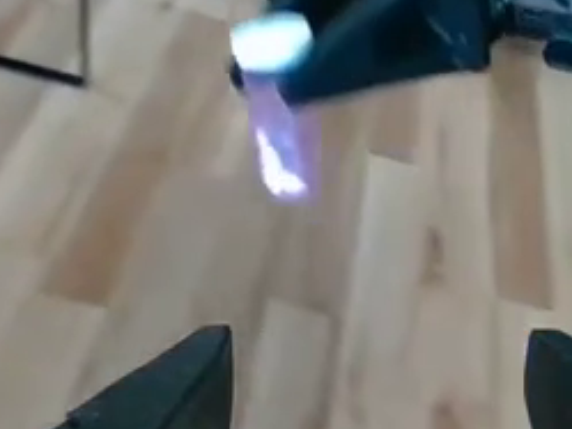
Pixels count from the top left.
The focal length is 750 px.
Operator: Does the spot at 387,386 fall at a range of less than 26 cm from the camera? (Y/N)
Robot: N
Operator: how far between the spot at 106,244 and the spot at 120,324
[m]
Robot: about 0.056 m
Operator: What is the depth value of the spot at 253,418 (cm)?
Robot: about 38.7 cm
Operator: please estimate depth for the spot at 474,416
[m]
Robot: about 0.408 m
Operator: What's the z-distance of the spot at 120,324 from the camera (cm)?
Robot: about 41.1 cm
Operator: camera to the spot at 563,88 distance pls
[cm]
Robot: about 63.2 cm
